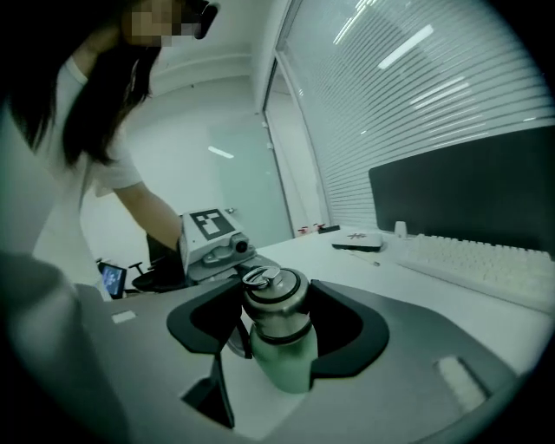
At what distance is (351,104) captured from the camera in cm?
40.8

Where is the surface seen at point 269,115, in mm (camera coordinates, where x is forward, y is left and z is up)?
(1553, 120, 1387)

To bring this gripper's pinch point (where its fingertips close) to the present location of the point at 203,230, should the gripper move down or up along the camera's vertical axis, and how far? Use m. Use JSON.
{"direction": "up", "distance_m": 0.035}

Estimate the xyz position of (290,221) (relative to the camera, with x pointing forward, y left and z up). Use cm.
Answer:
(178.6, -17.8, -7.7)

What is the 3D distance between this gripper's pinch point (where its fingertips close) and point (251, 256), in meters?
0.09

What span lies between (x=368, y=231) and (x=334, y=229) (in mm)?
175

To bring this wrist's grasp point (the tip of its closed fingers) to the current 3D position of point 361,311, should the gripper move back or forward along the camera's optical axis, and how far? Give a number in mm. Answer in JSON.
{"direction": "back", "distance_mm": 52}

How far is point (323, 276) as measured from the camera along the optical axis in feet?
0.98

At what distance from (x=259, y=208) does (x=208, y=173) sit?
2.678 feet

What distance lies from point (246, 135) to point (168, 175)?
1.20m

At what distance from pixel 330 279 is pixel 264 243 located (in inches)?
60.13

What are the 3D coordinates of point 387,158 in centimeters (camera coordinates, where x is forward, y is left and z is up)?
(35.9, -38.3, 20.3)

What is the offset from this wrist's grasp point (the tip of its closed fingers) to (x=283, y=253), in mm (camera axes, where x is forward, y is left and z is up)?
(408, -28, -99)

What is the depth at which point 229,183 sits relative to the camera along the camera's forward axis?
1.61 meters

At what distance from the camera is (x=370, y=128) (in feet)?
1.24

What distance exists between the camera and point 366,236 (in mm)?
370

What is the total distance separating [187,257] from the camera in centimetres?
13.1

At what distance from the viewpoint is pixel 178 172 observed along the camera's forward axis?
145.7cm

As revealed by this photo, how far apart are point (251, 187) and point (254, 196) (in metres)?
0.12

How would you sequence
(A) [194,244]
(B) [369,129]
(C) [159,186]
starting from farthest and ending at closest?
1. (C) [159,186]
2. (B) [369,129]
3. (A) [194,244]

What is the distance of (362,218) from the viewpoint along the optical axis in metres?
0.54

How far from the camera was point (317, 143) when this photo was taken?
72.4 cm

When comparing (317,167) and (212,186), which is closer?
(317,167)

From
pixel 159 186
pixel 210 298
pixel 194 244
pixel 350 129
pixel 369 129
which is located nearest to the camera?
pixel 210 298

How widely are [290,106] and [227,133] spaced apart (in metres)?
0.96

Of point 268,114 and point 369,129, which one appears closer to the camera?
point 369,129

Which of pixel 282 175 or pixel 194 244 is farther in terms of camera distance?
pixel 282 175
